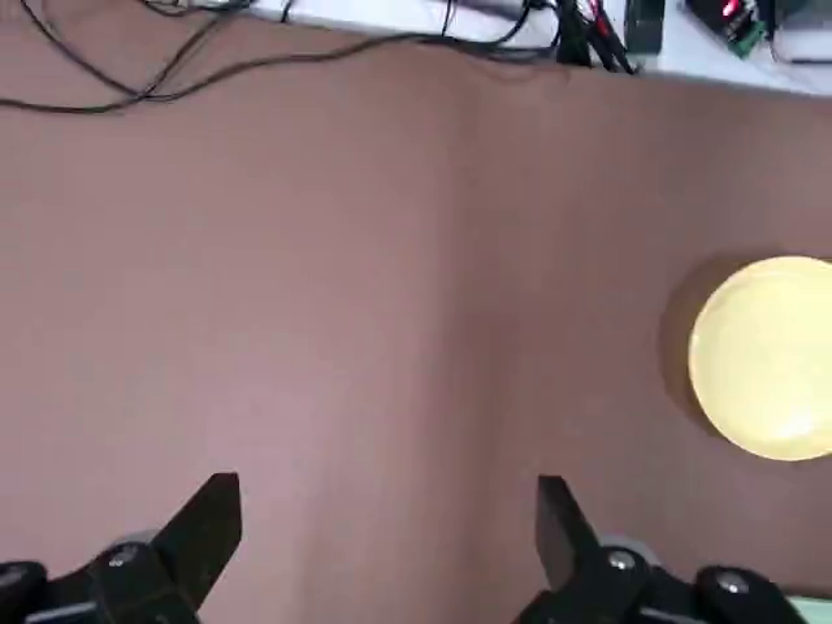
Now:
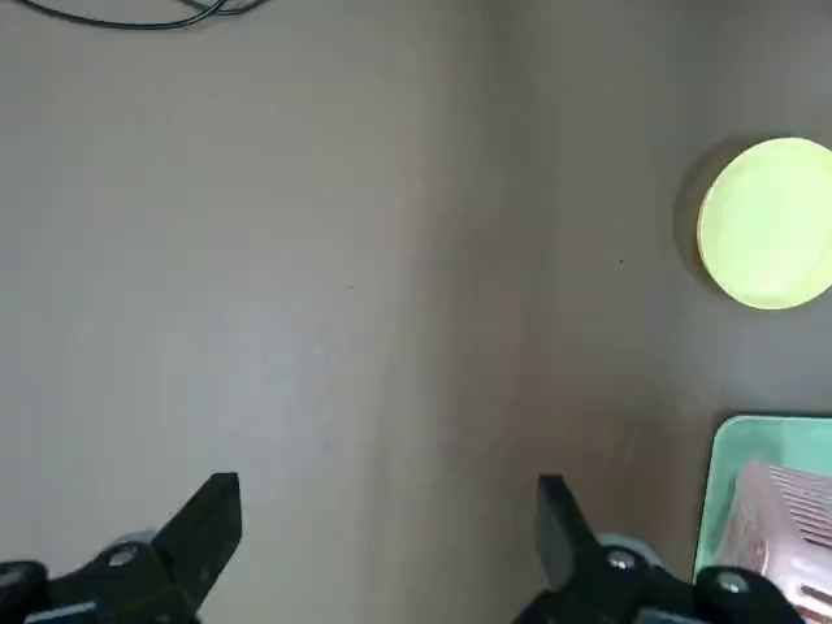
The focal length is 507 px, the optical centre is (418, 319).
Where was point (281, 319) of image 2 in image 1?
[185, 433]
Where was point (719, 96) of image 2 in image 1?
[707, 206]
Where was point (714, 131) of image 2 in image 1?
[702, 245]
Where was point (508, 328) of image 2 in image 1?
[453, 461]
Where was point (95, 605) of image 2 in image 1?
on the gripper
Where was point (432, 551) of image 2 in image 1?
out of view
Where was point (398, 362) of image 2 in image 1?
[319, 493]
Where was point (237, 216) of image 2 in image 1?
[146, 312]
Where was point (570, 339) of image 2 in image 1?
[528, 479]
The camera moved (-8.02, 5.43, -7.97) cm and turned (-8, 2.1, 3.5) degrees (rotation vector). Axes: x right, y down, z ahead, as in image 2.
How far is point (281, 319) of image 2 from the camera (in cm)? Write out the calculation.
Same point in image 1: (185, 433)
Lens distortion: small
Without the rotation = (185, 433) rotated by (8, -2.1, -3.5) degrees = (173, 376)
Disparity in x = 173 - 281 = -108 px
Pixels from centre = 173 - 418 = -245 px
Depth = (focal length * move right - pixels from centre * move ahead) / disparity = (507 * (-8.02) - (-245) * (-7.97)) / (-108) = (-4066.14 - 1952.65) / (-108) = -6018.79 / (-108) = 55.7 cm
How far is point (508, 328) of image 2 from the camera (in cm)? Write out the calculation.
Same point in image 1: (453, 461)
Lens distortion: small
Without the rotation = (453, 461) rotated by (8, -2.1, -3.5) degrees = (440, 385)
Disparity in x = 440 - 508 = -68 px
Pixels from centre = 440 - 418 = 22 px
Depth = (focal length * move right - pixels from centre * move ahead) / disparity = (507 * (-8.02) - 22 * (-7.97)) / (-68) = (-4066.14 - (-175.34)) / (-68) = -3890.8 / (-68) = 57.2 cm
